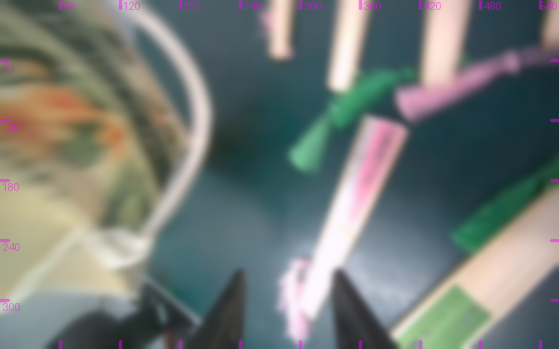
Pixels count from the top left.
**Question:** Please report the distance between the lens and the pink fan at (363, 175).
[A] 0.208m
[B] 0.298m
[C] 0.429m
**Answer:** A

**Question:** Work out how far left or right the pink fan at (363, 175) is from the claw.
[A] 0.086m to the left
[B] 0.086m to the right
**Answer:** B

